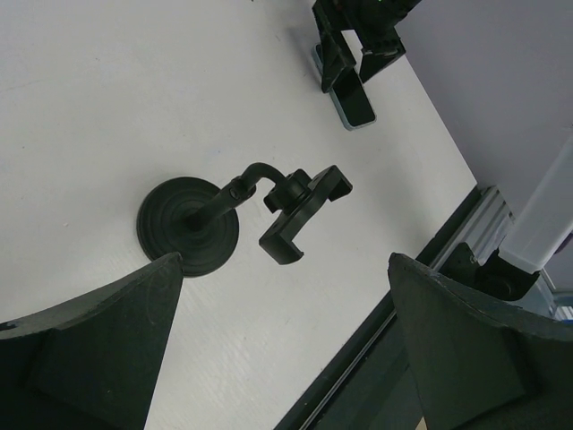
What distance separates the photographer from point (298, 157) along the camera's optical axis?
1.641 ft

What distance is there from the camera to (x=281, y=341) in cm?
42.3

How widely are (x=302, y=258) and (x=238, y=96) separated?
9.16 inches

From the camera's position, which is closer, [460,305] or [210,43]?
[460,305]

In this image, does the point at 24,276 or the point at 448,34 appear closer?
the point at 24,276

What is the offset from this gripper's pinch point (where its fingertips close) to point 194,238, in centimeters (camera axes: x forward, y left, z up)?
(23.2, 10.0, -0.2)

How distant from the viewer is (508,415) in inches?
2.81

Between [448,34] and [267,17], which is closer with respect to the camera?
[267,17]

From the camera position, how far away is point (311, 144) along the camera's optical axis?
20.38 inches

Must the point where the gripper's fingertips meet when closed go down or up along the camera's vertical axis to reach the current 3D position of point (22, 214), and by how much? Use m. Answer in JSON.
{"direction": "up", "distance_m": 0.023}

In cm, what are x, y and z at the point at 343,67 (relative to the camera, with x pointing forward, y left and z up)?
(49.4, -7.7, 21.6)

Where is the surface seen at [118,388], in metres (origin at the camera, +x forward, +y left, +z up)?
(0.095, 0.046, -0.046)

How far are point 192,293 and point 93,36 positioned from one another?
30.7cm

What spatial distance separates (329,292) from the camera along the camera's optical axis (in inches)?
18.74

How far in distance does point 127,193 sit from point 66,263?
0.296 feet

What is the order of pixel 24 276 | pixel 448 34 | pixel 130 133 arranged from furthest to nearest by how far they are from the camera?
1. pixel 448 34
2. pixel 130 133
3. pixel 24 276

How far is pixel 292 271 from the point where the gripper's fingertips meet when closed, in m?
0.307

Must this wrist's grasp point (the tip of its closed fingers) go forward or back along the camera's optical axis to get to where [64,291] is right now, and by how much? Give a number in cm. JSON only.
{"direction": "forward", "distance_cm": 17.2}

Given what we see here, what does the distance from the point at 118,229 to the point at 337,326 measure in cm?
29.7

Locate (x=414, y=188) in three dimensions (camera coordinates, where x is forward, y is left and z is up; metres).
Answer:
(0.619, -0.222, 0.057)

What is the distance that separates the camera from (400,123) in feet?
2.103

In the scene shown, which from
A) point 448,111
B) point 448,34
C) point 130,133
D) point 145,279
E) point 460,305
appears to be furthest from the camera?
point 448,111

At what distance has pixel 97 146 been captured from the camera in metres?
0.364

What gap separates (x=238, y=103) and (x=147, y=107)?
0.393 ft

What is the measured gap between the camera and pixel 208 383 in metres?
0.369

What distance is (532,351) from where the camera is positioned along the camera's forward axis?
62 mm

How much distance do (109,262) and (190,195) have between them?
10.7 cm
